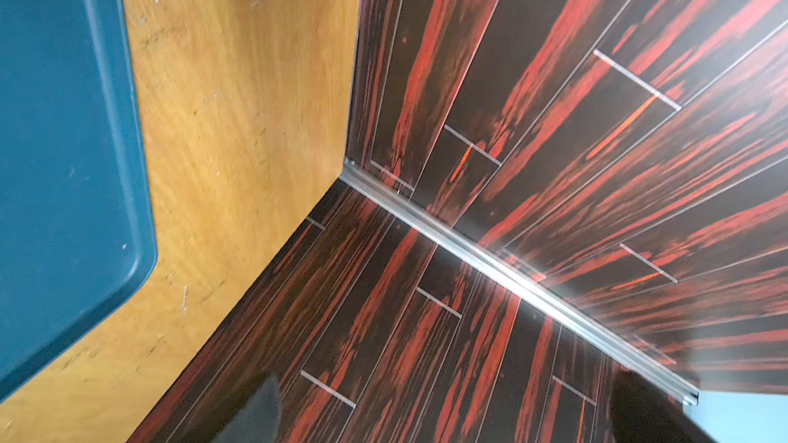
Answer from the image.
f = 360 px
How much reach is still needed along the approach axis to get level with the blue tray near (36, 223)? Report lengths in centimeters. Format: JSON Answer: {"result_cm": 11.4}
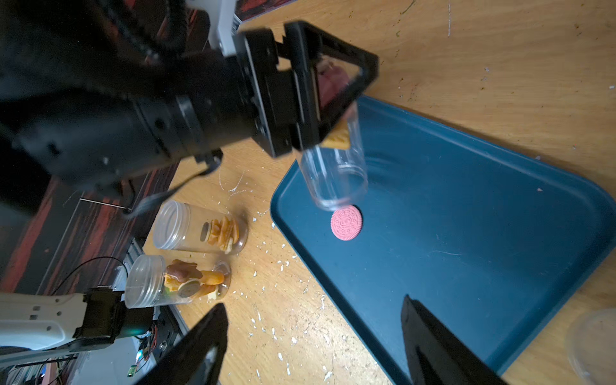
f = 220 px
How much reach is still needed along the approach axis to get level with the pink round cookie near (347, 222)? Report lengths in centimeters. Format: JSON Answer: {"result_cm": 16.4}
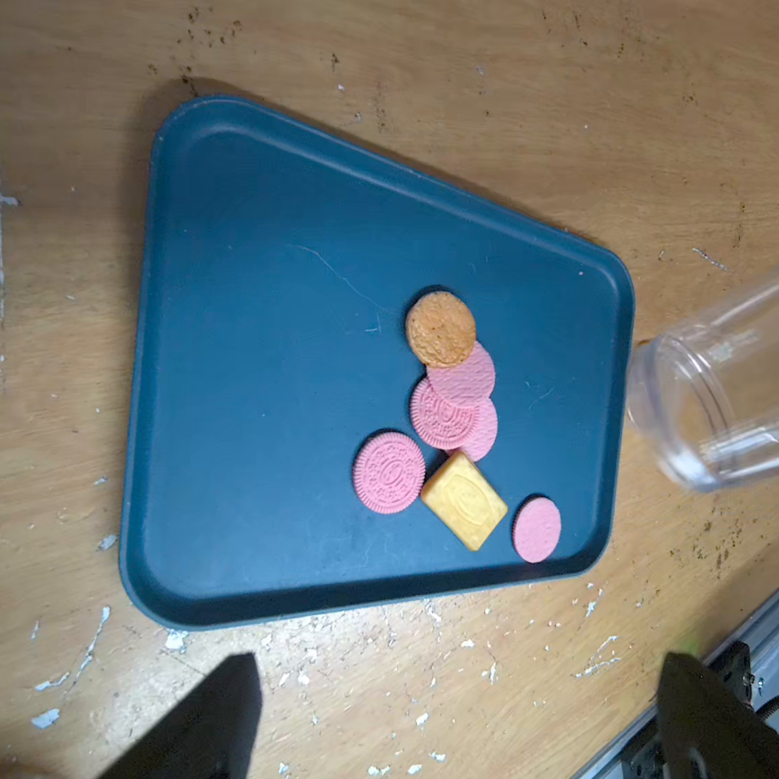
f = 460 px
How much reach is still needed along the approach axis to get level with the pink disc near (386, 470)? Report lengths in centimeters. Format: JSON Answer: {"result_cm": 15.7}
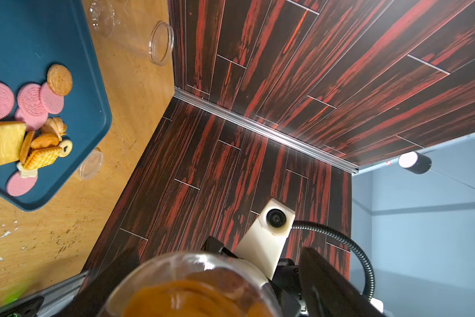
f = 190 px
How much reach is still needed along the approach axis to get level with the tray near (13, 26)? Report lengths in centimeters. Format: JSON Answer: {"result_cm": 18.5}
